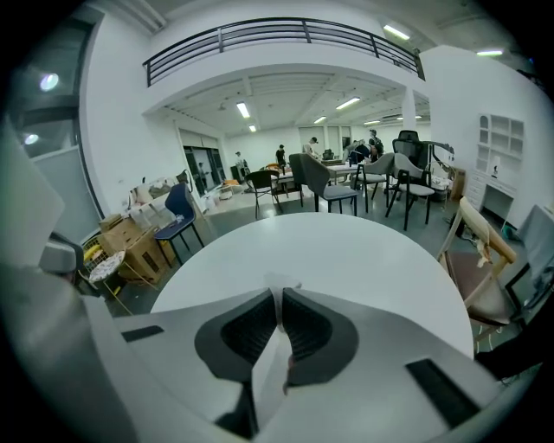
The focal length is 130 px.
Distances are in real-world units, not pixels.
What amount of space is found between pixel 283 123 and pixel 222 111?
2874 mm

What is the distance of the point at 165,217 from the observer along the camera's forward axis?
185.2 centimetres

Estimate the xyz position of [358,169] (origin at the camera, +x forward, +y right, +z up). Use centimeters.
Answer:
(157.9, 109.8, 74.2)

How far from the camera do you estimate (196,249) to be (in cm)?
157.7

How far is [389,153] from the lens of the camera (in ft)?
3.902

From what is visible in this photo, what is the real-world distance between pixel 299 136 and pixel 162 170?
18.347 ft

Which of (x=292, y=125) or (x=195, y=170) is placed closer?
(x=195, y=170)

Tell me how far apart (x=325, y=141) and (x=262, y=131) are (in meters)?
2.962

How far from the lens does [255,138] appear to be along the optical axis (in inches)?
213.12

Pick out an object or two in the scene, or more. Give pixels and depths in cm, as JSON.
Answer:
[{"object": "blue chair", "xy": [177, 208], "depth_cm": 131.5}]

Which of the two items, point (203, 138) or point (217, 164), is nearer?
point (203, 138)

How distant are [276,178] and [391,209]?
6.125 ft

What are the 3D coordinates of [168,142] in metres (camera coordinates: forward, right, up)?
(2.286, -2.650, 1.929)

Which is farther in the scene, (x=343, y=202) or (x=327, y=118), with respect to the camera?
(x=327, y=118)

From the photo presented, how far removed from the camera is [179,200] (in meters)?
1.262

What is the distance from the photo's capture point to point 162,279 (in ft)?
3.738

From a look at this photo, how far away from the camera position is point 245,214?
237.5 centimetres

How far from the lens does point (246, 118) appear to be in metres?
4.354
